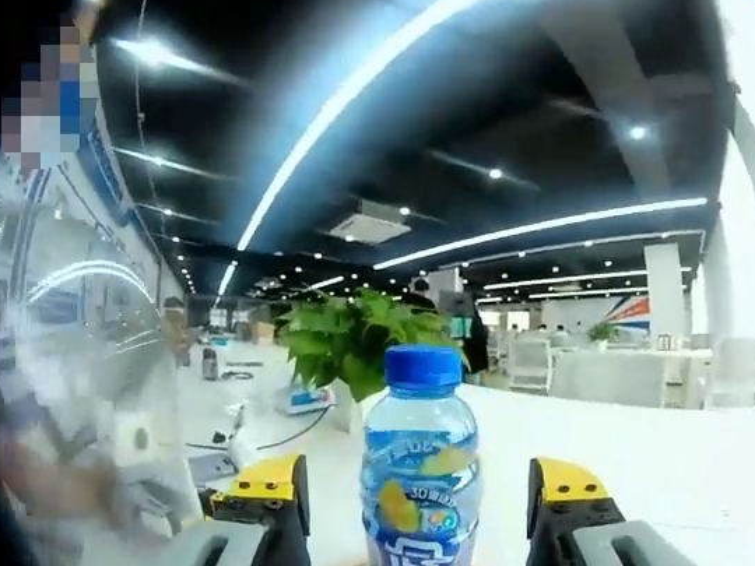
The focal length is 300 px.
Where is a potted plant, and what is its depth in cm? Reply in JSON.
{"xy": [358, 341], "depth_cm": 53.6}
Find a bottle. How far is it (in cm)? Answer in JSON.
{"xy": [421, 513], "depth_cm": 11.9}
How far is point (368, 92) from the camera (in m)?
1.913
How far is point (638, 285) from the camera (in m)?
4.170
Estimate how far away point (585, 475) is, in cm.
7.6
